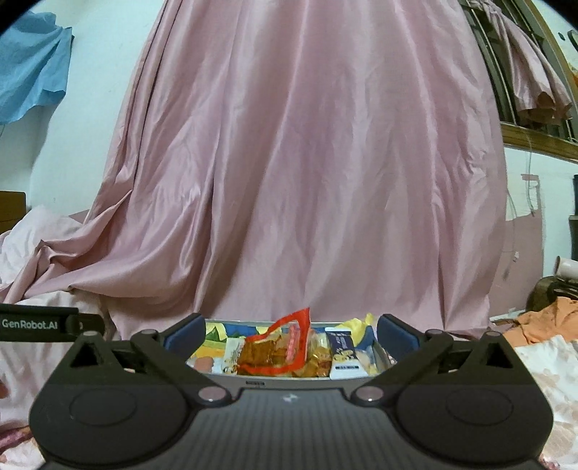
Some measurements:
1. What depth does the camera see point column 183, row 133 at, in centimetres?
roughly 57.5 cm
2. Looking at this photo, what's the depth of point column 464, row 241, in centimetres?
roughly 53.7 cm
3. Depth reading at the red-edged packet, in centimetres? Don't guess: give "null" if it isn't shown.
roughly 31.5 cm
